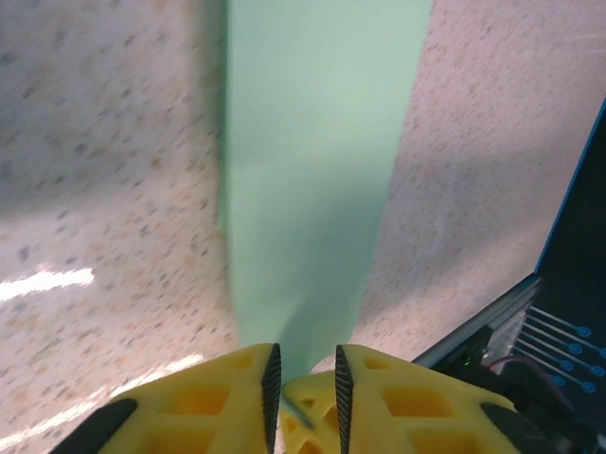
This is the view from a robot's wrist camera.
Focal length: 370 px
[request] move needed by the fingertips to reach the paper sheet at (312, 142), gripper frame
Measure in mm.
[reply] right: 1 mm, then up: 30 mm, then forward: 102 mm
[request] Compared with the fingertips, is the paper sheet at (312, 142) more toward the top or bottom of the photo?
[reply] top
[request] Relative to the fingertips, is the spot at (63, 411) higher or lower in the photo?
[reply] lower
